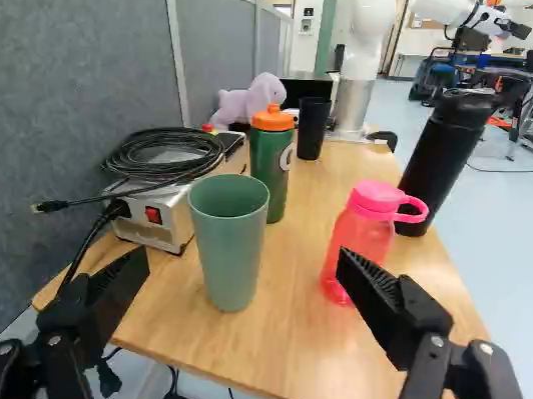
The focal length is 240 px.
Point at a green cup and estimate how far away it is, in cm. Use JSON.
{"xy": [229, 249], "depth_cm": 24.4}
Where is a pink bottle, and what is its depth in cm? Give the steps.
Location: (359, 238)
Endpoints: (337, 218), (384, 258)
Apparent span = sqrt((384 - 337)**2 + (258 - 218)**2) = 62 px
Physical span ~ 6.8 cm
Distance from the camera = focal length * physical span / apparent span = 240 * 6.8 / 62 = 26.3 cm
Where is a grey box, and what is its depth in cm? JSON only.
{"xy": [176, 217], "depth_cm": 36.3}
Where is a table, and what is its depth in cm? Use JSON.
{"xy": [315, 348], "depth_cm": 28.0}
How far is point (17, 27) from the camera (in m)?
0.299
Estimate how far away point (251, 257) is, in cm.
26.6
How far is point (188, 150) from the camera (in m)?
0.502
